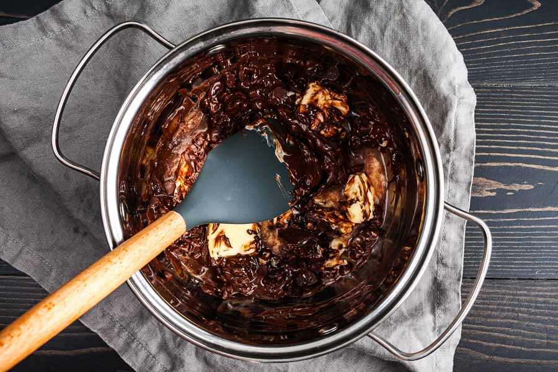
How wide does the stainless steel pot seen at column 418, row 180 measure? No need to be exact. Spell it out.
Twenty centimetres

Longest dimension, the butter chunk seen at column 232, row 239 vs the pot handle seen at column 73, row 80: which is greater?
The pot handle

For my lab report, what is the width of the teal spatula head seen at column 239, row 184? No need to be exact. Spell it out.
Six centimetres

